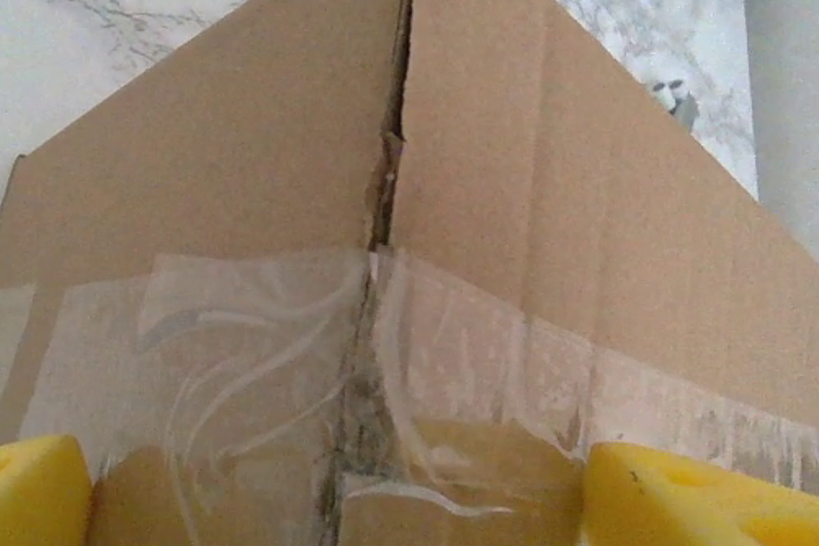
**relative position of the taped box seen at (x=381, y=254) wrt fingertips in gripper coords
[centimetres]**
Approximately 0.5 centimeters right, 4.1 centimeters up and 0.6 centimeters back.

